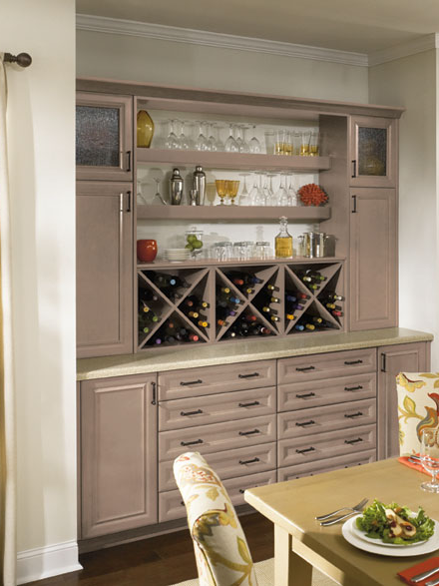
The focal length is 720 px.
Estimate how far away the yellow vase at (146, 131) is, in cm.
379.5
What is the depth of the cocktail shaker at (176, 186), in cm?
399.0
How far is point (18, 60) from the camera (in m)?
2.873
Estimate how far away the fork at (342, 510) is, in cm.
194.6
